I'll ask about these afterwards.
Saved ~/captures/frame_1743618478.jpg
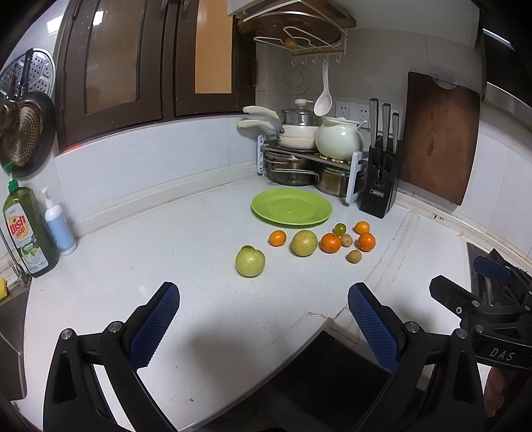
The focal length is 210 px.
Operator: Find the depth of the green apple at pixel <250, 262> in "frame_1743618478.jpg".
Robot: 329 mm
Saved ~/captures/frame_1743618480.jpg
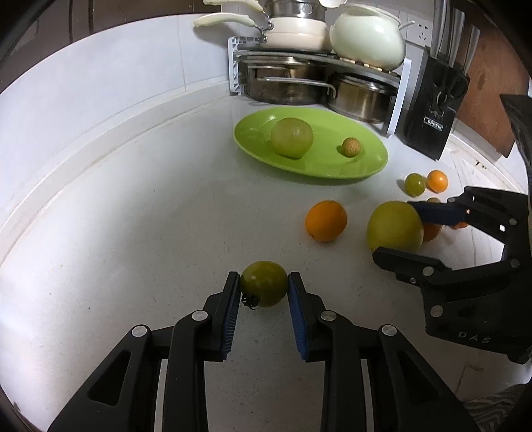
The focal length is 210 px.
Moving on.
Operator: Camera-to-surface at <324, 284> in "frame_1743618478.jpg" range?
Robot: 333 mm
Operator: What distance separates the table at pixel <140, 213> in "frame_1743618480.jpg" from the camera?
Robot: 187 mm
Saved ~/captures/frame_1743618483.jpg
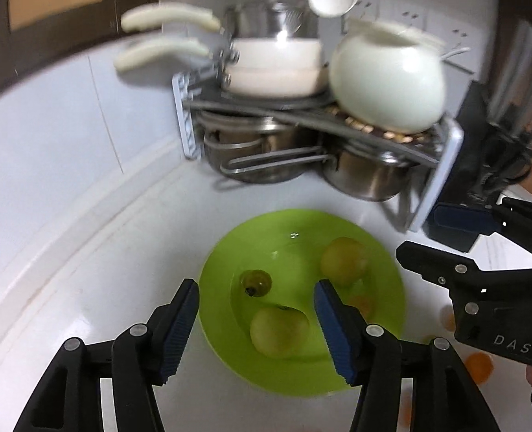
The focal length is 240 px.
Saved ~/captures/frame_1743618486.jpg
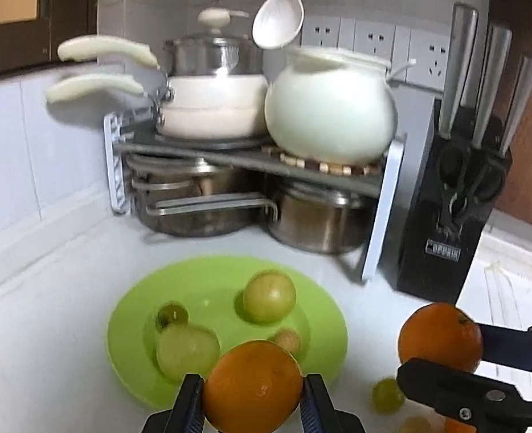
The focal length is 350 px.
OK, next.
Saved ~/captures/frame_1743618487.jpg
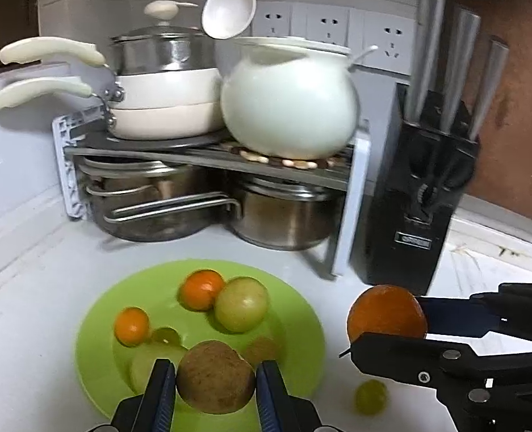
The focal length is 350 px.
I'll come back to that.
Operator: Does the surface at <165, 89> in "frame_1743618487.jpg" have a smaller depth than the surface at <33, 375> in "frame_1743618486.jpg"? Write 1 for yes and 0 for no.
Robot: 0
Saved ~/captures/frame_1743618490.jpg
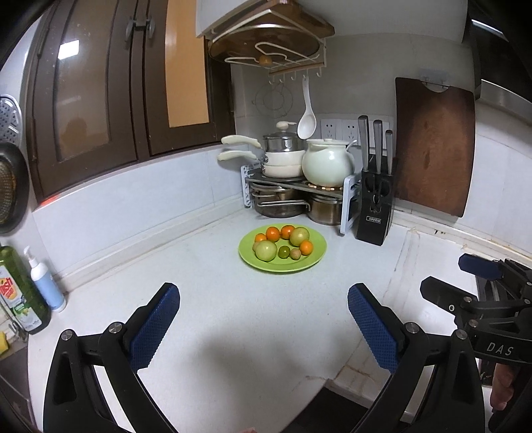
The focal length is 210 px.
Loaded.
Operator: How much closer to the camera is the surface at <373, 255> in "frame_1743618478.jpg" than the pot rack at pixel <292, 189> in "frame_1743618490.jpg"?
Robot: 247 mm
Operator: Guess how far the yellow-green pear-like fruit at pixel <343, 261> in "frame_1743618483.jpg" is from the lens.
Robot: 227 mm
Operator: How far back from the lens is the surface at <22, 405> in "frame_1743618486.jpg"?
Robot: 211 mm
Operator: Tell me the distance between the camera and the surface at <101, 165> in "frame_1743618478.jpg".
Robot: 421 mm
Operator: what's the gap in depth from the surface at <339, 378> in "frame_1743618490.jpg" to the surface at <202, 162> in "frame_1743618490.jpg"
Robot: 412 mm
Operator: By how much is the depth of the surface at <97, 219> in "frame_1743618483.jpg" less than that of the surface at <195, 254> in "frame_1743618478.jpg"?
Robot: 97 mm
